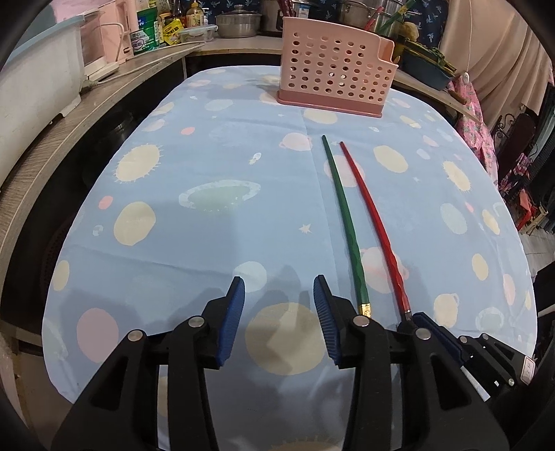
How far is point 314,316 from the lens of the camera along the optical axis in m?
0.138

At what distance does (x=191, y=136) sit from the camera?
0.238 meters

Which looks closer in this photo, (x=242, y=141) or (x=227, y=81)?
(x=242, y=141)

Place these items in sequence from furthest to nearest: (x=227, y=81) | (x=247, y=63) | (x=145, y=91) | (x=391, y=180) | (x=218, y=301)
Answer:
(x=247, y=63), (x=145, y=91), (x=227, y=81), (x=391, y=180), (x=218, y=301)

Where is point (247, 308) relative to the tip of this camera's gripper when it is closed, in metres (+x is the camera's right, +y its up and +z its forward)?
(-0.021, -0.023, 0.008)

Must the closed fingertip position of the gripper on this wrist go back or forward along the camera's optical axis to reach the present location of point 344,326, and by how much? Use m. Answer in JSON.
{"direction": "back", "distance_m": 0.055}

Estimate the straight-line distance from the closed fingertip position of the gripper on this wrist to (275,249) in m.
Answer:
0.038

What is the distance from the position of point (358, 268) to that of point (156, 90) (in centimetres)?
63.3

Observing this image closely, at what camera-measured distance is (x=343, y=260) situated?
0.534 feet

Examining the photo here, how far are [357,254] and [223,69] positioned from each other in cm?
52.0

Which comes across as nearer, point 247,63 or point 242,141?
point 242,141

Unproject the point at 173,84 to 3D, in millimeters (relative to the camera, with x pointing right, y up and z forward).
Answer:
(-314, 422, 483)

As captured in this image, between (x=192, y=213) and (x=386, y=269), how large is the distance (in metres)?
0.173

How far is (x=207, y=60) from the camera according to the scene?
49.5 cm

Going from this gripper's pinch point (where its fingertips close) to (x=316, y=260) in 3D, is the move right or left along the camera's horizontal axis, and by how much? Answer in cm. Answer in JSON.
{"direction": "right", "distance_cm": 2.9}

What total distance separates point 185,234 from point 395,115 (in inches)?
16.31

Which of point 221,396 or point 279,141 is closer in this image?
point 221,396

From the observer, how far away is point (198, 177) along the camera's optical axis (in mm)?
200

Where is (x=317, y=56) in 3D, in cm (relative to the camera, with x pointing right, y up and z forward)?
(5.6, 24.1, 23.0)

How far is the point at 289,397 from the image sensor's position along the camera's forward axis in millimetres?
105

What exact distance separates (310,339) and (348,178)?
6.36 inches

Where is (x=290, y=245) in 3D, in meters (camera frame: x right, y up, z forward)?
(0.010, -0.016, 0.167)

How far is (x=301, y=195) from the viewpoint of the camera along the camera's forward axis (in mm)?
195

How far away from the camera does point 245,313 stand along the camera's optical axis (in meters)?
0.136

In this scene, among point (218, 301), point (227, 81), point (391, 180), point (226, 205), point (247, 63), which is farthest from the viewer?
point (247, 63)

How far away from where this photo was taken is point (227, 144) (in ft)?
0.758

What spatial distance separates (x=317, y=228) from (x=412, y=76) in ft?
2.812
